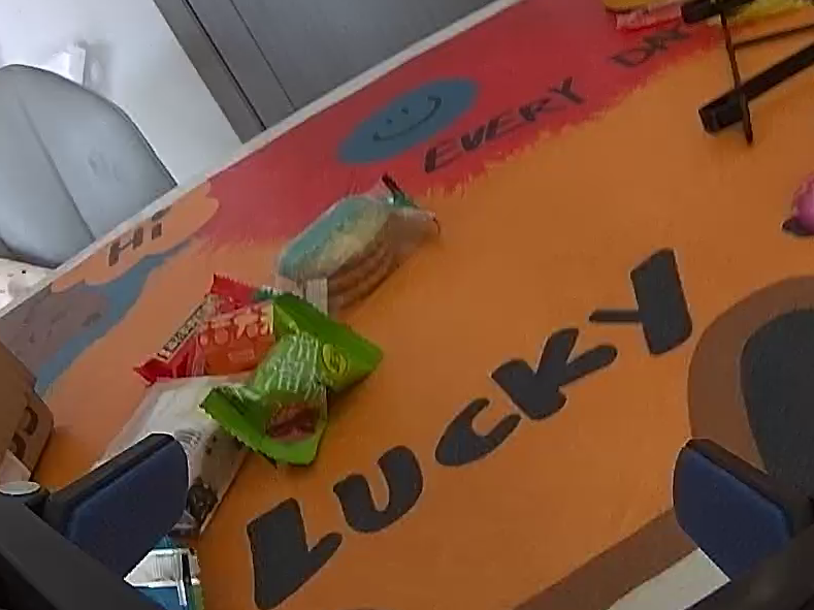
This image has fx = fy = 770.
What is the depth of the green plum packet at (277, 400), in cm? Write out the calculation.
Real size ≈ 5.4 cm
Endpoints: (248, 445), (332, 320)
Apparent size = √((332 − 248)² + (445 − 320)²) = 151 px
Depth = focal length × real size ÷ apparent size = 770 × 5.4 ÷ 151 = 27.5 cm
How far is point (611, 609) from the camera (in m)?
0.168
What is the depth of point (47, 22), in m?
1.692
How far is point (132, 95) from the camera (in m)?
1.838
